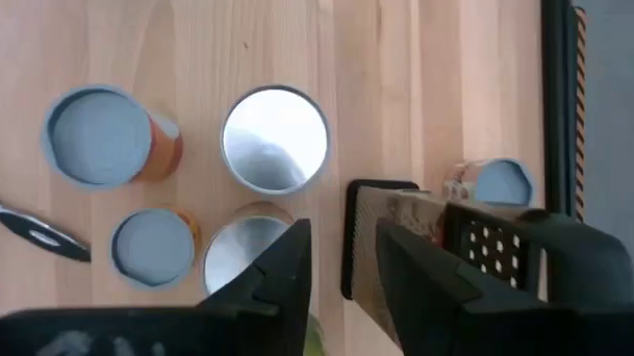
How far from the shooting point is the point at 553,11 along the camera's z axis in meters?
0.381

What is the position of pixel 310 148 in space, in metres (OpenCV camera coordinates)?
(-0.004, -0.018, 0.213)

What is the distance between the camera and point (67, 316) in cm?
3.3

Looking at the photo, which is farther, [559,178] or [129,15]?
[559,178]

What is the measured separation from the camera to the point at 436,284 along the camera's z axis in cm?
6.7

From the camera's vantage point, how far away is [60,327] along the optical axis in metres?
0.033

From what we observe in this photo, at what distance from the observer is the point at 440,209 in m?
0.198

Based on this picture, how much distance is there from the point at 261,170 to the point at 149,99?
0.495ft

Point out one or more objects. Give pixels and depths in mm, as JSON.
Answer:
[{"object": "back cans", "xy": [503, 183], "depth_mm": 330}, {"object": "silver-topped can", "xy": [275, 138], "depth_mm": 209}]

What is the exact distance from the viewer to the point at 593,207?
1.347 ft

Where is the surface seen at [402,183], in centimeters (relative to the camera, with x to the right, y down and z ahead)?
(9.1, 0.6, 36.3)

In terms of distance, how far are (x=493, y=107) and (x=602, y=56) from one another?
14.9 cm

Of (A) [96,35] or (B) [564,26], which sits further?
(B) [564,26]

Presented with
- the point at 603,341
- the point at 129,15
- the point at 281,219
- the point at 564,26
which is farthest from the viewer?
the point at 564,26

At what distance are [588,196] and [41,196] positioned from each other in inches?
23.35

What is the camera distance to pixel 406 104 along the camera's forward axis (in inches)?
14.52

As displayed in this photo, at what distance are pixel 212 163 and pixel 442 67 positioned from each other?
266 millimetres

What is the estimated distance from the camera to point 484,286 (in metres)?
0.065
